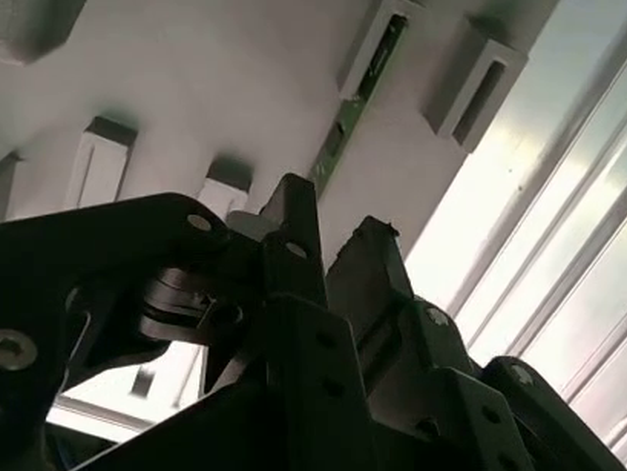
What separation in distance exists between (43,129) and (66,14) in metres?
0.154

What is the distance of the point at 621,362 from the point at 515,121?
0.458 ft

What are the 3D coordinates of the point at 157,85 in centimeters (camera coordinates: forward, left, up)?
(22.0, 5.7, 5.4)

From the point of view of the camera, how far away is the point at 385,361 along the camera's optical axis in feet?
0.395

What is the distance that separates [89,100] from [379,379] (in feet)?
0.525

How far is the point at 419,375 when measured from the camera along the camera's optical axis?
105mm

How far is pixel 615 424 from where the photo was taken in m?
0.315

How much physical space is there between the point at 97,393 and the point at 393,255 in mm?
215

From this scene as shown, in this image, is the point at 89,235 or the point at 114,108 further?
the point at 114,108

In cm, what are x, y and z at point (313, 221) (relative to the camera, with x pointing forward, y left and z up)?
(13.4, 0.0, 0.3)

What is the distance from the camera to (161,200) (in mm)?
113

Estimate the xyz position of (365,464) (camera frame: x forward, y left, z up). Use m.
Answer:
(0.073, -0.006, -0.028)

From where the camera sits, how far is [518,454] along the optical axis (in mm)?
87

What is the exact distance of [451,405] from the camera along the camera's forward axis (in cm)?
9.4

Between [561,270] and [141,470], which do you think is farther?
[561,270]

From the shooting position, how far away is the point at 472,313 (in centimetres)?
28.1

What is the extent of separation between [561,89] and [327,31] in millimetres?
92

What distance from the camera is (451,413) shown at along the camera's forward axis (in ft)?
0.304

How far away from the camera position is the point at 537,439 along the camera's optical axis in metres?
0.107

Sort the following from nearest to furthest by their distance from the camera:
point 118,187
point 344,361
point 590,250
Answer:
point 344,361, point 118,187, point 590,250

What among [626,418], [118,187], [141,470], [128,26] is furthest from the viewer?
[626,418]

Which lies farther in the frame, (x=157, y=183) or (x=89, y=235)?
(x=157, y=183)

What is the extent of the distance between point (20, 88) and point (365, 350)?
16.9cm
